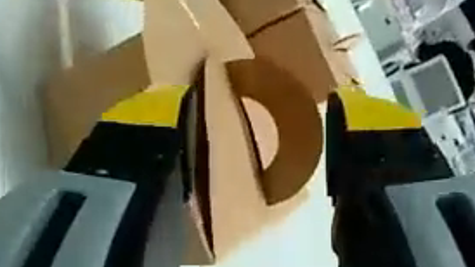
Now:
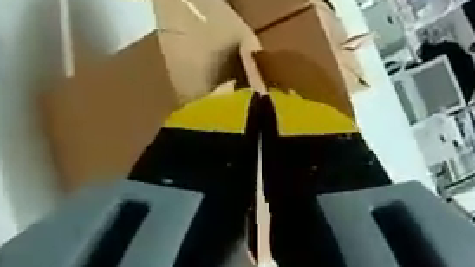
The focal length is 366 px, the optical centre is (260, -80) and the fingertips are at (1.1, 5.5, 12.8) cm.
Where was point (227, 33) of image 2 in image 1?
[219, 35]
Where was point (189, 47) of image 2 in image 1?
[181, 49]
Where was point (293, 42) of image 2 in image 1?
[283, 44]
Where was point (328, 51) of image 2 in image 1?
[318, 52]
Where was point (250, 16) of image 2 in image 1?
[243, 19]
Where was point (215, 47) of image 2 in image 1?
[206, 48]
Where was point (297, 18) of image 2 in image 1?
[288, 20]
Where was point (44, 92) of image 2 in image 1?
[44, 90]
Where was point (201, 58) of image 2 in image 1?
[191, 58]
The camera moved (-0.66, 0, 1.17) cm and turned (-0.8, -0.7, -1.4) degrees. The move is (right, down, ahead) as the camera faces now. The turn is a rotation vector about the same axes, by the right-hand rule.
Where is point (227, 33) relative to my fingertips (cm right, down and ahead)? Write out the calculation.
In image 1: (219, 35)
Lens distortion: too large to triangulate
Depth ≈ 17.5 cm
Right of the camera ≈ -1.6 cm
Down from the camera ≈ 5.6 cm
Offset = (right, down, depth) - fingertips = (-1.6, 5.6, 17.5) - (1.1, 5.5, 12.8) = (-2.7, 0.1, 4.7) cm
Between the fingers? no
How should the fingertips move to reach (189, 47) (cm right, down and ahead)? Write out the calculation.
In image 1: (181, 49)
Lens distortion: small
Without the rotation = (181, 49) rotated by (0.8, 0.7, 1.4) degrees = (183, 41)
Parallax in x = 183 - 189 = -6 px, too small to triangulate
Depth ≈ 14.3 cm
Right of the camera ≈ -2.9 cm
Down from the camera ≈ 5.3 cm
Offset = (right, down, depth) - fingertips = (-2.9, 5.3, 14.3) - (1.1, 5.5, 12.8) = (-4.0, -0.2, 1.5) cm
Between the fingers? no
